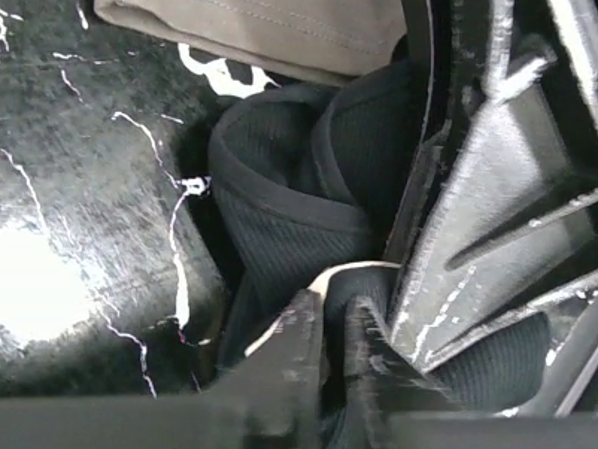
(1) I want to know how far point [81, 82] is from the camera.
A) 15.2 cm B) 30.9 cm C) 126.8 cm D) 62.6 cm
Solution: A
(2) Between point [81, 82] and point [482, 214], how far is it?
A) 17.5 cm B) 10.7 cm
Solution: B
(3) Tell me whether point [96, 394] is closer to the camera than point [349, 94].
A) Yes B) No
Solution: A
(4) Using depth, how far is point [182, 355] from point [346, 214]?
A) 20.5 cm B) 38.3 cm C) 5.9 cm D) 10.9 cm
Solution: C
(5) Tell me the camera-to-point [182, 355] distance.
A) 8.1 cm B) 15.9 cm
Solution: B
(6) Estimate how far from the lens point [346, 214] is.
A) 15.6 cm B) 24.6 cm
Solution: A
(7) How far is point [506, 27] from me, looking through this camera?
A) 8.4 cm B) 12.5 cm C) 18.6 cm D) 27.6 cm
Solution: B
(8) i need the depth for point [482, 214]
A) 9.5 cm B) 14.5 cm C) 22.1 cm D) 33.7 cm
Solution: B
